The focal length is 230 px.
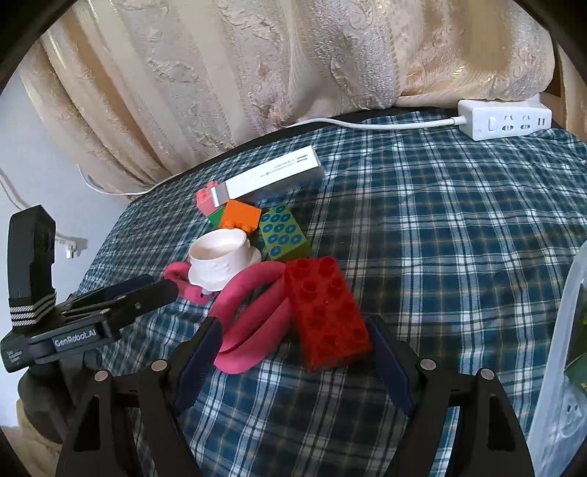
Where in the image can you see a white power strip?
[505, 117]

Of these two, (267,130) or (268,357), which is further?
(267,130)

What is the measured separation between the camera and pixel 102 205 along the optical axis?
0.545m

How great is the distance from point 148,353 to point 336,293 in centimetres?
19.2

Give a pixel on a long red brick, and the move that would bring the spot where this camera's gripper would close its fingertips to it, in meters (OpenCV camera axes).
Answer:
(327, 312), offset (0.015, -0.010, -0.020)

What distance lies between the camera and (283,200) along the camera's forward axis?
0.228 meters

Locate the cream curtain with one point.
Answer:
(294, 55)

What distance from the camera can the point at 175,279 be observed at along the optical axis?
0.647 ft

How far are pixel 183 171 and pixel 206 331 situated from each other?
545 millimetres

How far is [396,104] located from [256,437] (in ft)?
1.279

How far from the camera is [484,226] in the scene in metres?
0.119

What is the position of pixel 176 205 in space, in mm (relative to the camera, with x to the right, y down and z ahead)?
(-214, -96, 363)

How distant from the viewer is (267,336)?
0.415ft

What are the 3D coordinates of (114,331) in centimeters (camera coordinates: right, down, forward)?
(-10.4, 4.2, 9.4)

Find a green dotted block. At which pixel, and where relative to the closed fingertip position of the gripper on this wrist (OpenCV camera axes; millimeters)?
(283, 237), offset (-10, -53, 44)

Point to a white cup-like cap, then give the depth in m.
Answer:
(220, 257), 0.156 m

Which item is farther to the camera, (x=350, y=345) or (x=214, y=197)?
(x=214, y=197)

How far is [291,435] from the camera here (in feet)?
0.320

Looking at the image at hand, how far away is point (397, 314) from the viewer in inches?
4.62

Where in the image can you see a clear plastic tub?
(565, 349)

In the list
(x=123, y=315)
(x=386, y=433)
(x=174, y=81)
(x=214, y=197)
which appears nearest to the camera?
(x=386, y=433)

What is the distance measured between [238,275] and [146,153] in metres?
0.521

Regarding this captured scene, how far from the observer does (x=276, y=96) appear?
0.976ft
